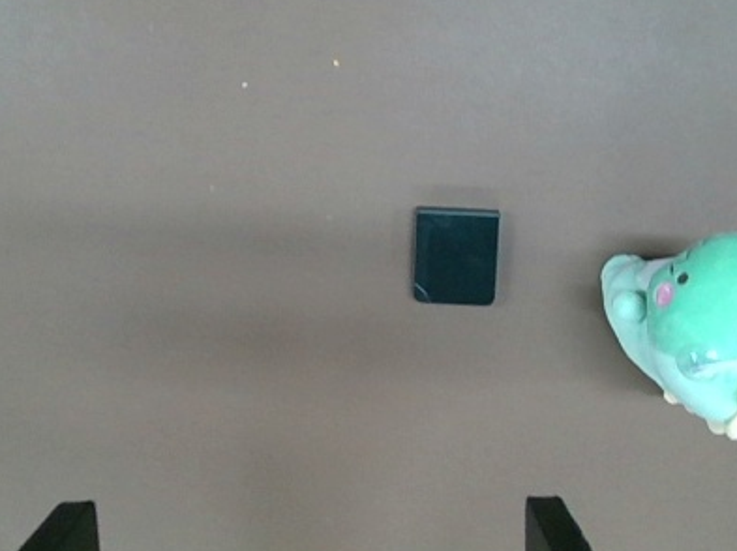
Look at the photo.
If you nudge a selection box from the black phone seen at (456,255) to the green plush dinosaur seen at (713,327) on this image using arrow keys, do you press left or right?

Right.

If every pixel's x is replaced by the image width minus x, which side of the green plush dinosaur seen at (713,327) does the black phone seen at (456,255) land on, right or left?

Right.

